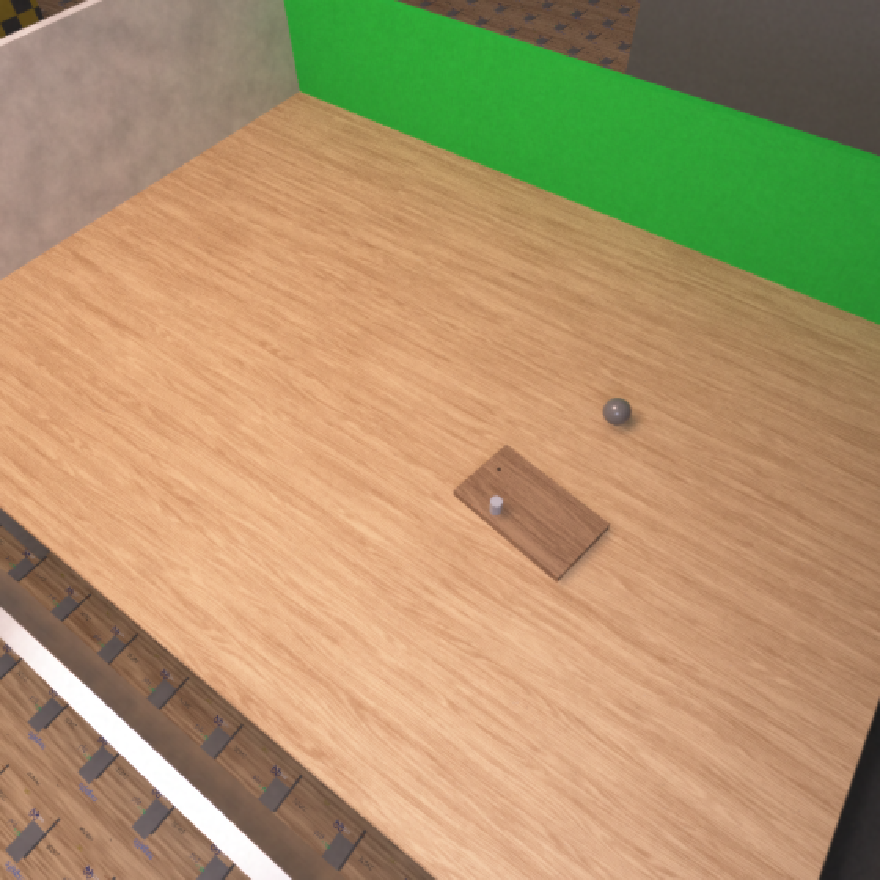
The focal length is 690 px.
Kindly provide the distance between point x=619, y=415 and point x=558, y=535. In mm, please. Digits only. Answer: 219
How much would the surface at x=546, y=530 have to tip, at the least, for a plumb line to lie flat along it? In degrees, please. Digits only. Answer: 90
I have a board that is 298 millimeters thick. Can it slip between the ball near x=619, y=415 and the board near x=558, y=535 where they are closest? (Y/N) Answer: N
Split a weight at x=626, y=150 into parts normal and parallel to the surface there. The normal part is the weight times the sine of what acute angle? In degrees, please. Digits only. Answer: 0
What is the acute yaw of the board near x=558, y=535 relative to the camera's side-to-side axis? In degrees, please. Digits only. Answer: 45
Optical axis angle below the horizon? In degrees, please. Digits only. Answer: 55
